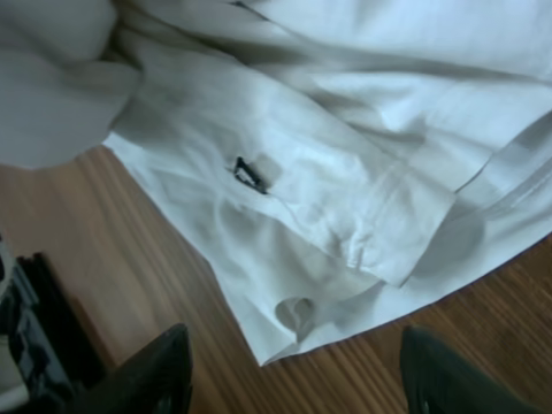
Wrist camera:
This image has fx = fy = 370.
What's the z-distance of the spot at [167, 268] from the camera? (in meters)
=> 0.249 meters
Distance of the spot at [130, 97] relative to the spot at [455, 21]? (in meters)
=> 0.162 meters
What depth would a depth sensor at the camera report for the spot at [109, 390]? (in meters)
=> 0.063 meters
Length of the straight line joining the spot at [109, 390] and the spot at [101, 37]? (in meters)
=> 0.174 meters
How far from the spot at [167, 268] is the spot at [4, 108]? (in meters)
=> 0.127 meters
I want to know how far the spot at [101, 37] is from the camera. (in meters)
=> 0.184 meters
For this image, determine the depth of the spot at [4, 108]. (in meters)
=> 0.159 meters
